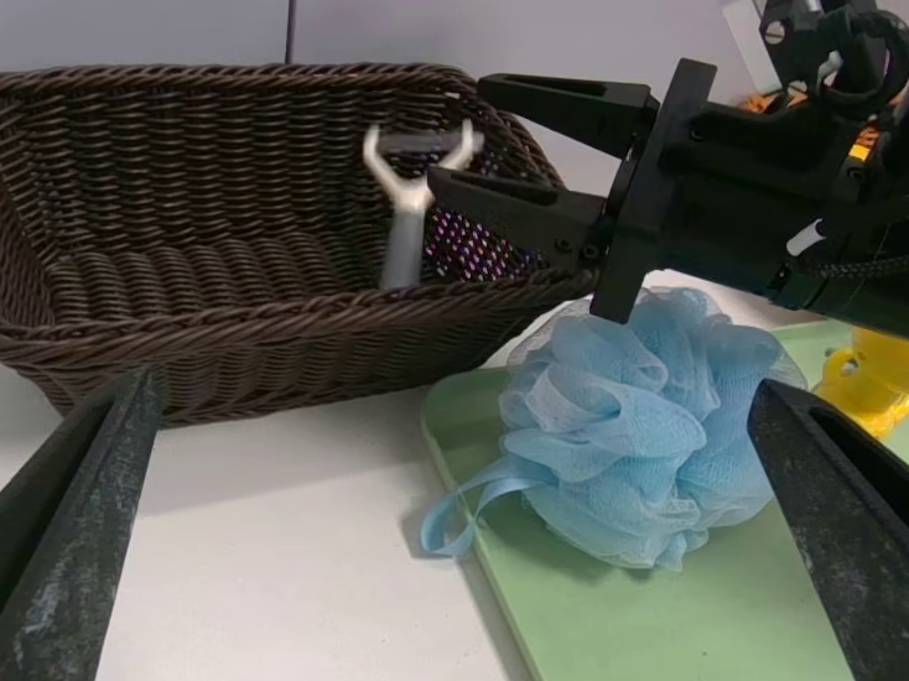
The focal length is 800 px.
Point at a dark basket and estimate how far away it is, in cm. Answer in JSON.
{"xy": [162, 212], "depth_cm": 46.3}
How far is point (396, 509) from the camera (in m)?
0.393
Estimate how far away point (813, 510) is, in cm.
10.6
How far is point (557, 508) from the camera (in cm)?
35.8
